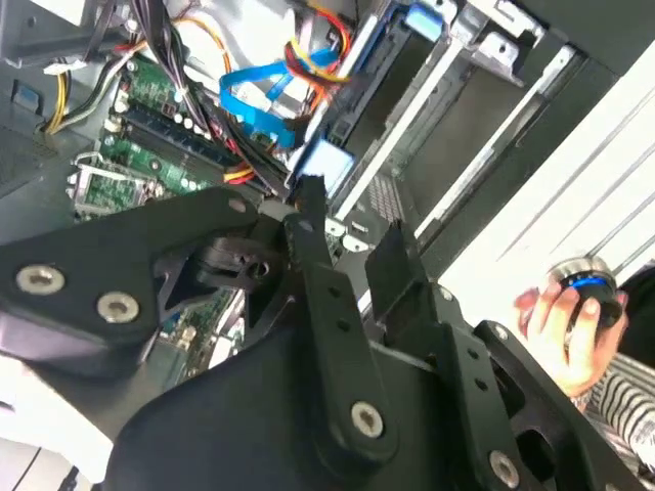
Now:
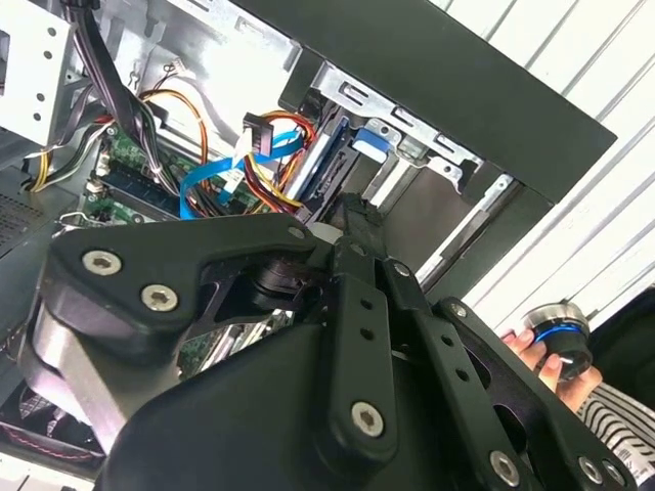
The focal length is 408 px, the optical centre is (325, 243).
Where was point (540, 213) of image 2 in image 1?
[603, 90]
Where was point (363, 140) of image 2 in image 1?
[416, 17]
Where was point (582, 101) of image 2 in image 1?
hidden
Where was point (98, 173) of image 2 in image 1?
[118, 109]
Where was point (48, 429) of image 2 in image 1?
hidden
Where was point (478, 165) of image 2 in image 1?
[537, 38]
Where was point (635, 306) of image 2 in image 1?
[651, 279]
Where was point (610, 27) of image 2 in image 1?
out of view
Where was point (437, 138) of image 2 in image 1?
[497, 4]
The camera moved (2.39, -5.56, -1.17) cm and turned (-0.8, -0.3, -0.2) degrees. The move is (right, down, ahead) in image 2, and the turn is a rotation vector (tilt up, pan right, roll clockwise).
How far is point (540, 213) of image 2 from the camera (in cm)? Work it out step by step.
Same point in image 1: (603, 90)
Lens distortion: small
Without the rotation = (603, 90) rotated by (0.8, 0.3, 0.2) degrees = (608, 84)
Shift in y = 84 - 213 = -129 px
Pixels from centre = 84 - 243 = -159 px
Depth = (focal length * move down - pixels from centre * move ahead) / shift = (408 * (-5.56) - (-159) * (-1.17)) / (-129) = (-2268.48 - 186.03) / (-129) = -2454.51 / (-129) = 19.0 cm
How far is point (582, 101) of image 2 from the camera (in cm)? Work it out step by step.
Same point in image 1: hidden, so can't triangulate
Estimated depth ~ 32.9 cm
